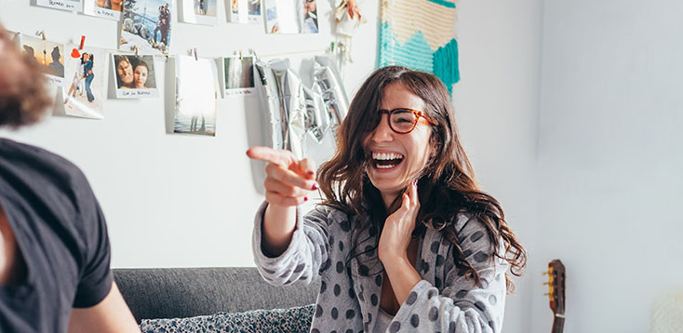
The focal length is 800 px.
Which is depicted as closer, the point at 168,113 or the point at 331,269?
the point at 331,269

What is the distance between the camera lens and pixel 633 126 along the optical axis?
3.29 metres

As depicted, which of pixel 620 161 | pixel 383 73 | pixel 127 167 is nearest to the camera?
pixel 383 73

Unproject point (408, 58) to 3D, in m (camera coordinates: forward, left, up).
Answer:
(3.07, -0.26, 0.41)

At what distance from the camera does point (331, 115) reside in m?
2.70

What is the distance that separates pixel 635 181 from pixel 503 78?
0.70 meters

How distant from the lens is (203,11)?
2431 mm

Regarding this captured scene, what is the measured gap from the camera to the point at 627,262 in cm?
325

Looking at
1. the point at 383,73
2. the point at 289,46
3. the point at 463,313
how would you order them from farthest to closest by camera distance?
the point at 289,46, the point at 383,73, the point at 463,313

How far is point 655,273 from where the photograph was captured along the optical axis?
10.4ft

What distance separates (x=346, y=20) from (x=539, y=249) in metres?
1.47

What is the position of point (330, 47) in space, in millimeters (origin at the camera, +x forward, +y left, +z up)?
(2802, 38, 415)

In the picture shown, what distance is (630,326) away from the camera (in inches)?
127

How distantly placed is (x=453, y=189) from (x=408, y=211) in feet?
0.60

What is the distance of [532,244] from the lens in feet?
11.8

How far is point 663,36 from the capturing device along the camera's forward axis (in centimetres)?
323

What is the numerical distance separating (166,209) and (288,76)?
593 mm

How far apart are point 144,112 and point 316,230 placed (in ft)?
2.72

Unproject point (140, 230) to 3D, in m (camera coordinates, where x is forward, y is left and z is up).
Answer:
(2.28, 0.58, -0.18)

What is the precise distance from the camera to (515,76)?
11.7 feet

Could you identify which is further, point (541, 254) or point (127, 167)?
point (541, 254)

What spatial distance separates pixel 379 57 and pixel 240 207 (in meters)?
0.83

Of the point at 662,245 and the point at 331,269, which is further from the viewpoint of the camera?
the point at 662,245
